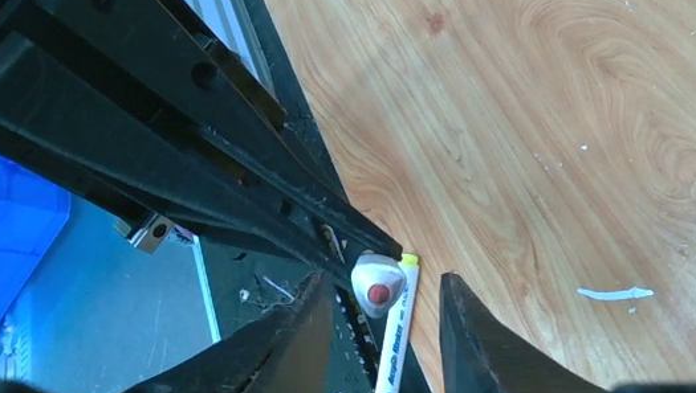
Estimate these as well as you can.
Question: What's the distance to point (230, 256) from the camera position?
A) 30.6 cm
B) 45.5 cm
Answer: B

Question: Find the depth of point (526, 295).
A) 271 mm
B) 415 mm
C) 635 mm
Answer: A

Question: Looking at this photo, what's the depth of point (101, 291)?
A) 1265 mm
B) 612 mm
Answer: B

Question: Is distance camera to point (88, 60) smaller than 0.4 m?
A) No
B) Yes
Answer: B

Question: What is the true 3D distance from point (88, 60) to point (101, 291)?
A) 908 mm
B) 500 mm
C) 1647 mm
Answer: B

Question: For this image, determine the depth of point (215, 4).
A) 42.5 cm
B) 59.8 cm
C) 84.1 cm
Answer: B

